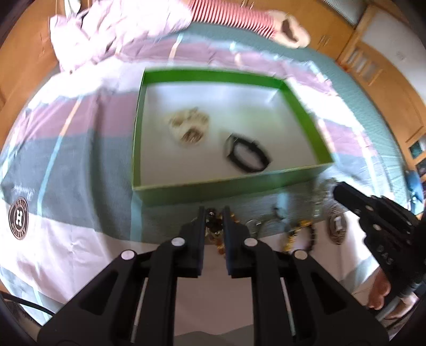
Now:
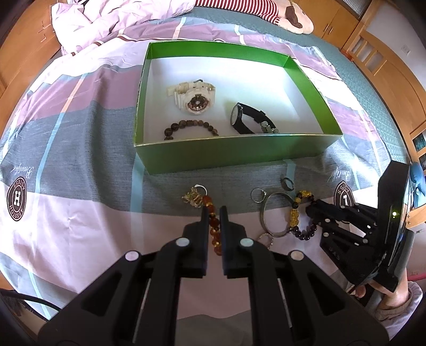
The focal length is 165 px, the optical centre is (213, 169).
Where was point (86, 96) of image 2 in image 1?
[84, 121]
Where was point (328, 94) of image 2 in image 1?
[323, 113]
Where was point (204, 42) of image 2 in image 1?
[199, 70]
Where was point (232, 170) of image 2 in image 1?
[226, 201]
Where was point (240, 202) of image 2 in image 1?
hidden
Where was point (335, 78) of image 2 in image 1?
[330, 94]
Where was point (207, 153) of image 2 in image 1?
[201, 191]
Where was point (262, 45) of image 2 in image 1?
[258, 65]
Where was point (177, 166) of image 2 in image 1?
[174, 200]
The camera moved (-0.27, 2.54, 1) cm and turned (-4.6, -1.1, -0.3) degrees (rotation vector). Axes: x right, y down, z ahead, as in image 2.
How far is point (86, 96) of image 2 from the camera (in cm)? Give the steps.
Match in image 1: (84, 121)
Lens distortion: too large to triangulate
Depth: about 21.9 cm
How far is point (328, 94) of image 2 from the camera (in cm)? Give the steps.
Match in image 1: (323, 113)
Lens distortion: too large to triangulate
Depth: about 36.3 cm
